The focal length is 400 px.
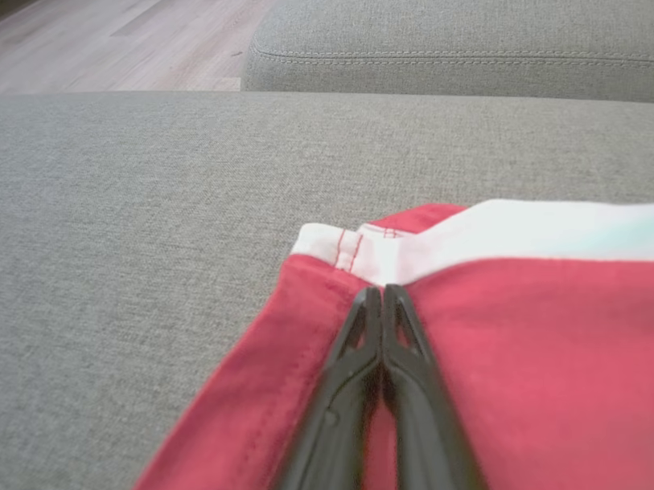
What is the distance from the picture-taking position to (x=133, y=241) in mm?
157

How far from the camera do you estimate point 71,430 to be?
4.26 inches

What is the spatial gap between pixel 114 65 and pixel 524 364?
4.996 ft

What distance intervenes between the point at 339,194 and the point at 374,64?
0.242 m

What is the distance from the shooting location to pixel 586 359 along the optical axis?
0.091 meters

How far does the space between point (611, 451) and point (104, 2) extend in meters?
2.280

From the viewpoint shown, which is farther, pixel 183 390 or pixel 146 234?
pixel 146 234

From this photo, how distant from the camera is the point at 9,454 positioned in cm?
10.7

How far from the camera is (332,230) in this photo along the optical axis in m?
0.133

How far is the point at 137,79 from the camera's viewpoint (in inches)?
48.07

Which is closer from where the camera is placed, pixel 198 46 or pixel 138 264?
pixel 138 264

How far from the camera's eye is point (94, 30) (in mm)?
1564

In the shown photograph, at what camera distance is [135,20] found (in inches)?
62.23

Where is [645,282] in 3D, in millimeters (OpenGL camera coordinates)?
(86, -10, -97)

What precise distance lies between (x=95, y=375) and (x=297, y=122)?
0.146 m

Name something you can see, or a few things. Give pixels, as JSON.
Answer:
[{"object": "white band", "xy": [624, 235]}]

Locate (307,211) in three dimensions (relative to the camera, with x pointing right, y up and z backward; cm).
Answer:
(-0.7, 1.2, -15.2)

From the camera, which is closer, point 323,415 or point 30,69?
point 323,415
